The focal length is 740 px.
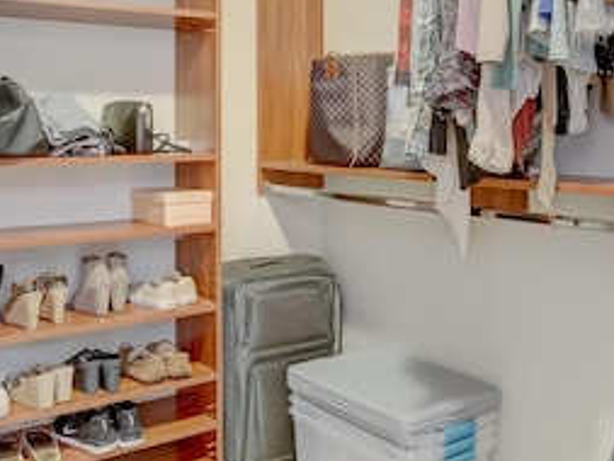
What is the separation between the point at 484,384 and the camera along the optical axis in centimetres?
229

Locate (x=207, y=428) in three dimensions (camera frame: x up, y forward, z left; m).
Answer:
(-0.61, 2.43, 0.32)

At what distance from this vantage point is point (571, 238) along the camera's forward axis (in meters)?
2.04

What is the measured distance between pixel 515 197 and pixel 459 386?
23.9 inches

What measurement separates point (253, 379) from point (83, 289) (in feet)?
2.03

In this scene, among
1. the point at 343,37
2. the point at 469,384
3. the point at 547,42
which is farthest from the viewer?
the point at 343,37

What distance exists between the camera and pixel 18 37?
7.32 ft

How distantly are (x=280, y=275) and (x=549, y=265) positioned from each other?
0.90 meters

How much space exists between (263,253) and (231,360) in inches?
19.8

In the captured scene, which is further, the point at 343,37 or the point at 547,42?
the point at 343,37

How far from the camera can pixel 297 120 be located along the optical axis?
9.17ft

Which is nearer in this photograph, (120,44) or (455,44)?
(455,44)

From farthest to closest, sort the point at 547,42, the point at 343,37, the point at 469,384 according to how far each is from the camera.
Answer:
1. the point at 343,37
2. the point at 469,384
3. the point at 547,42

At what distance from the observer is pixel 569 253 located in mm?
2054

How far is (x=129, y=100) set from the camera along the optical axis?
7.82 ft

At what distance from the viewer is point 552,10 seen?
1.52 meters

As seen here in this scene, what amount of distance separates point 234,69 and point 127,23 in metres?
0.47

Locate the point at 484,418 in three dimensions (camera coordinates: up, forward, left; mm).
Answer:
(-528, 2224, -506)

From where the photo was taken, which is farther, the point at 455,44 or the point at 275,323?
the point at 275,323

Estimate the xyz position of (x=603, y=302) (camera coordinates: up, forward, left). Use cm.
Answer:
(-18, 199, -77)

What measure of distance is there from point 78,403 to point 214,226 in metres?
0.64

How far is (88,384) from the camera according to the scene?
225 centimetres

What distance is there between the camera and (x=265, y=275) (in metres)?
2.56
